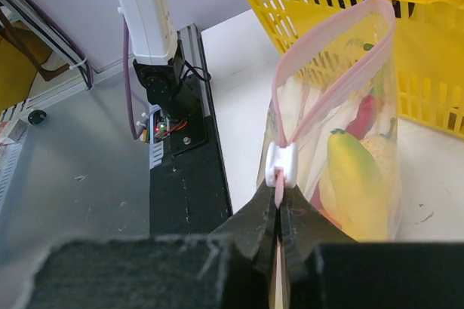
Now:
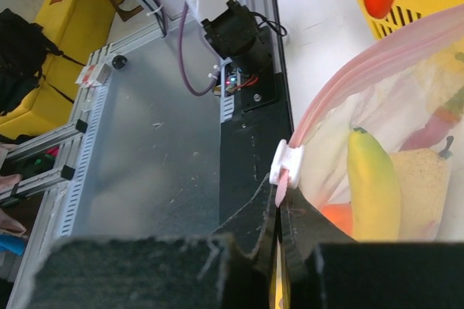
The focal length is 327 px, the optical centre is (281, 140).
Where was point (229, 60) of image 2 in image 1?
[158, 107]
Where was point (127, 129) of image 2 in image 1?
[43, 186]
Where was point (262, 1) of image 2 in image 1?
[190, 51]
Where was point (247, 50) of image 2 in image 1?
[175, 96]
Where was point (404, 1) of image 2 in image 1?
hidden
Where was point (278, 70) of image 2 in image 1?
[207, 113]
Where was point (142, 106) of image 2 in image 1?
[62, 160]
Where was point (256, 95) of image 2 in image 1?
[185, 138]
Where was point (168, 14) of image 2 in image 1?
[93, 67]
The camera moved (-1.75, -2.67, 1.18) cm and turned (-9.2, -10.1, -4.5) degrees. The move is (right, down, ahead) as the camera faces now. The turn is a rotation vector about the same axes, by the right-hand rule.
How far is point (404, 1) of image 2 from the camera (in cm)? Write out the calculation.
Match in image 1: hidden, so can't triangulate
Depth ≈ 37.7 cm
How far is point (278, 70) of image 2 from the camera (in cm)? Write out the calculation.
Match in image 1: (207, 113)
Lens distortion: small
With the camera's turn undone = (207, 113) rotated by (9.2, 10.1, 4.5) degrees = (269, 57)
Shift in y = 57 − 70 = -13 px
Pixels from centre = 57 − 140 = -83 px
Depth = (focal length × move down − pixels from centre × move ahead) ÷ shift = (327 × (-2.67) − (-83) × 1.18) ÷ (-13) = (-873.09 − (-97.94)) ÷ (-13) = -775.15 ÷ (-13) = 59.6 cm
